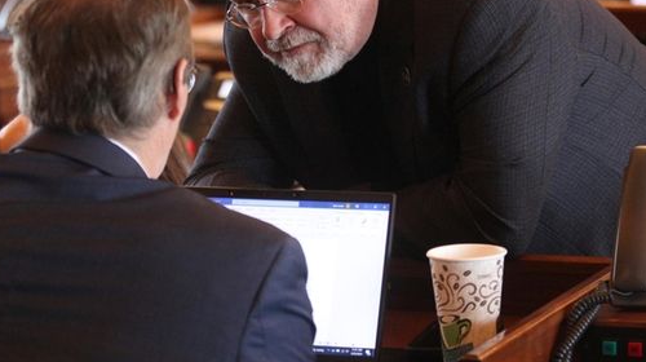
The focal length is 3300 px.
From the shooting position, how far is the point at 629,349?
12.6 ft

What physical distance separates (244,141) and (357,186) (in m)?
0.19

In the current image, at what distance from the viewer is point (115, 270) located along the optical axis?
3204 millimetres

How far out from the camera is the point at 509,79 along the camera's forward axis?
448 cm

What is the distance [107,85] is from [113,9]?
3.2 inches

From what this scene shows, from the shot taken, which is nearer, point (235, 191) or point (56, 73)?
point (56, 73)

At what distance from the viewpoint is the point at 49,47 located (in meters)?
3.33

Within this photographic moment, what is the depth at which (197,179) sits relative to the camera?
4947mm

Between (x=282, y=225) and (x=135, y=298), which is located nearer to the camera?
(x=135, y=298)

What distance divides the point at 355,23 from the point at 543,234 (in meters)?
0.41

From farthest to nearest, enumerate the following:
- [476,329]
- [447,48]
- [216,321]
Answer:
[447,48] > [476,329] > [216,321]

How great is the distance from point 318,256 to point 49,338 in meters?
0.90

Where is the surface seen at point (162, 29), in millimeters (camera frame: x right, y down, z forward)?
(-163, -154, 3348)

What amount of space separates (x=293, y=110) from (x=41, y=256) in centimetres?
176

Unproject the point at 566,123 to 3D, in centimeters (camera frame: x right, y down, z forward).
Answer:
(35, -8, 469)

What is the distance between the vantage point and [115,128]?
3.40 meters

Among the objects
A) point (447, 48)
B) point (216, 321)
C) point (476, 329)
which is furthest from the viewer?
point (447, 48)

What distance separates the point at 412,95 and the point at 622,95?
0.37 meters

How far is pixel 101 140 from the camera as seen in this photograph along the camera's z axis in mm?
3386

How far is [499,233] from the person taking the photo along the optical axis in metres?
4.47

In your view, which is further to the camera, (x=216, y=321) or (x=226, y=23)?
(x=226, y=23)

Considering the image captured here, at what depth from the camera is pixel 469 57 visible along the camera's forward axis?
4509mm

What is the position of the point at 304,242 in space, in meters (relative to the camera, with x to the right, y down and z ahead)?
(-0.02, 0.08, 4.08)
